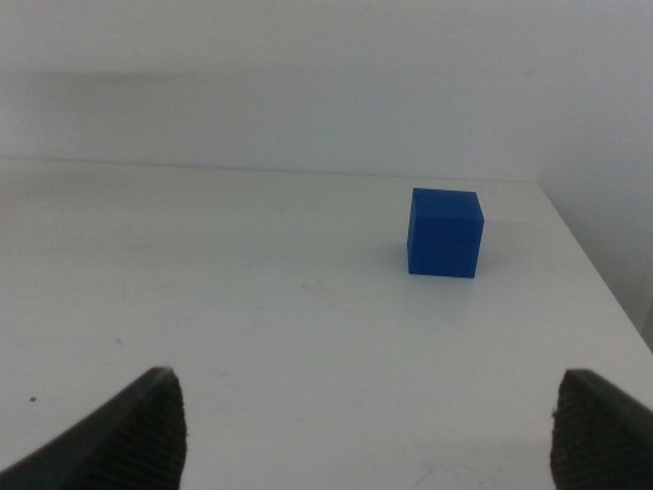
the blue cube near (x=445, y=233) sideways distance from gripper (m): 0.071 to the right
the blue cube near (x=445, y=233) along-axis offset from the jaw tips (m): 0.327
